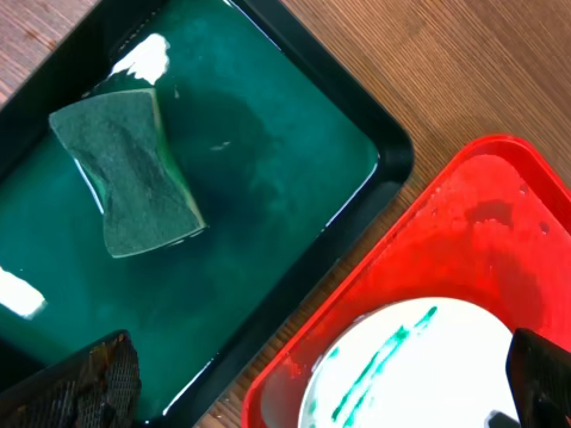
**Question:** Say the white plate at column 411, row 370 is blown leftward. Does it drift toward the edge or the middle of the image?
**Answer:** the middle

**Question:** If the camera swivels sideways, in which direction, left or right, does the sponge get centred before it is lost?
**Answer:** left

**Question:** To centre the white plate at column 411, row 370, which direction would be counterproductive to pan, right or left?
**Answer:** left

